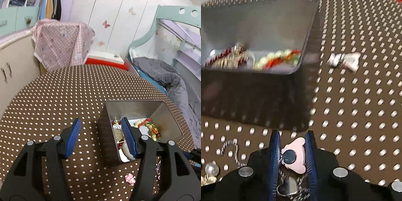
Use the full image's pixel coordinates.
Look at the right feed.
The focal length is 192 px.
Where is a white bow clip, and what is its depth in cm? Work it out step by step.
Location: (344, 60)
Opposite edges: (328, 58), (358, 62)
Apparent size = sqrt((358 - 328)**2 + (62 - 58)**2) = 30 px
Real size ~ 3.1 cm
Depth = focal length * real size / apparent size = 192 * 3.1 / 30 = 19.8 cm
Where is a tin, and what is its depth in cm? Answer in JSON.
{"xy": [242, 85], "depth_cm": 11.6}
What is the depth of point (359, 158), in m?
0.128
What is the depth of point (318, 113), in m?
0.157
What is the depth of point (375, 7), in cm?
26.0
